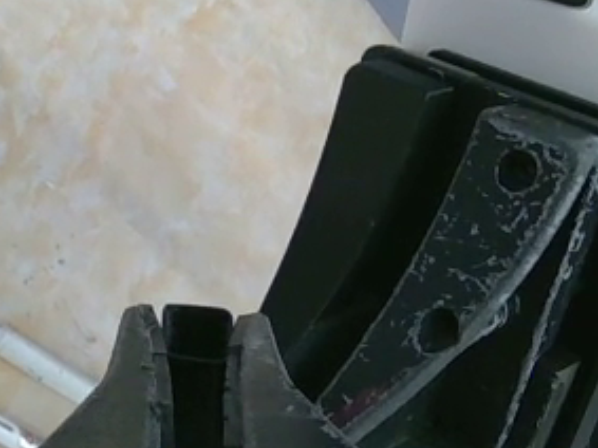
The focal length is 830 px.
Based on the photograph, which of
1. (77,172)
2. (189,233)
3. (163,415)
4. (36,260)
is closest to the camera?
(163,415)

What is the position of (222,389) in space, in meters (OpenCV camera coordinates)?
(-0.012, 0.027, 0.132)

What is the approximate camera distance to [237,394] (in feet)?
0.338

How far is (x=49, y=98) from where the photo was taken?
416 mm

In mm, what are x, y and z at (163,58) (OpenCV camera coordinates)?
(-79, -97, 477)

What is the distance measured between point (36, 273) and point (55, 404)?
0.062 m

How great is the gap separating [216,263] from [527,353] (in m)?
0.302

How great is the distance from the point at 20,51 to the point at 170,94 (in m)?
0.092

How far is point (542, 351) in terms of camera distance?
0.176 m

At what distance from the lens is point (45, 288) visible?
384 mm

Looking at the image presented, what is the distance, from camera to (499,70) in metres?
0.182

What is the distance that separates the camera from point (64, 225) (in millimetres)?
401

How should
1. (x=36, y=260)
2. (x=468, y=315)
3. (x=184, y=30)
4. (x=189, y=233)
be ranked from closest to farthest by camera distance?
(x=468, y=315) < (x=36, y=260) < (x=189, y=233) < (x=184, y=30)

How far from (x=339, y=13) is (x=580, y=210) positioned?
467mm

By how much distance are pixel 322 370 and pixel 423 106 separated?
58mm

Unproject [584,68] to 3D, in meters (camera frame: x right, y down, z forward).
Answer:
(0.056, -0.031, 0.170)

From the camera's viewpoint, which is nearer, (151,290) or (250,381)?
(250,381)

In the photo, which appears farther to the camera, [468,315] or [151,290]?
[151,290]

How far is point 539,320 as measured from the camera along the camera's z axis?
168mm

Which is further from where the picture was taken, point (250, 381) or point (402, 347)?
point (402, 347)

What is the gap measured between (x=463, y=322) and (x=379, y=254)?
0.98 inches

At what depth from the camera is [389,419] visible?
17.3cm

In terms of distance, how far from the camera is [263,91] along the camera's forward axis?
52.5 centimetres
